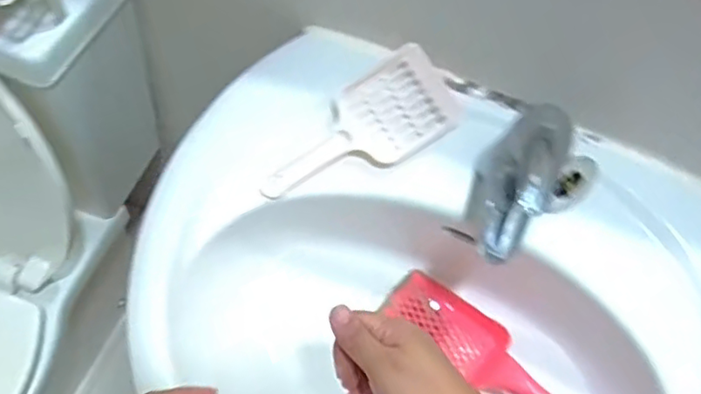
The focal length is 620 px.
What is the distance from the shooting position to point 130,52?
0.74 metres

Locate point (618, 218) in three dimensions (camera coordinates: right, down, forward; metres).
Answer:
(0.251, 0.020, 0.577)

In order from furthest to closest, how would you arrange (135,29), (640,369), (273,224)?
1. (135,29)
2. (273,224)
3. (640,369)

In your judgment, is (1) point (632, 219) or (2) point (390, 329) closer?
(2) point (390, 329)

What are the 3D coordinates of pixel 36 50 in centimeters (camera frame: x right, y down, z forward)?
(-28.9, -13.5, 56.6)

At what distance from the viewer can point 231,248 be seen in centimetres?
60.0

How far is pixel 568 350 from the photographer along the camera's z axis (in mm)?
617

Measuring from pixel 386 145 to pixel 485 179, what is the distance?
0.316 ft

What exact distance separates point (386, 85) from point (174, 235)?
0.24 meters

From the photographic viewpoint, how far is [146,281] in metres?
0.50

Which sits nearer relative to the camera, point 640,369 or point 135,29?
point 640,369

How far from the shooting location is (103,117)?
75.7 cm

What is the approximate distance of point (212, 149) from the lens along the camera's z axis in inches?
22.43

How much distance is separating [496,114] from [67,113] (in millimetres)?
456

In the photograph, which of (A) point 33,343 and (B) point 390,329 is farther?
(A) point 33,343

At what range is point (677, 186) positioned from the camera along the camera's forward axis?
582 millimetres

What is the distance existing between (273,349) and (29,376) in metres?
0.41

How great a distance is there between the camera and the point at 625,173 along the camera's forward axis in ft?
1.91

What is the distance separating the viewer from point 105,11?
0.63 meters

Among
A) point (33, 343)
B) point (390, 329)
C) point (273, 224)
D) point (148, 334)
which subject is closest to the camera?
point (390, 329)

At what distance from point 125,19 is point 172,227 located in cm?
29.5

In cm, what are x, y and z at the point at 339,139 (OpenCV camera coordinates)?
(-1.0, -5.3, 56.0)

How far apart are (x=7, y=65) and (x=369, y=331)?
1.387ft
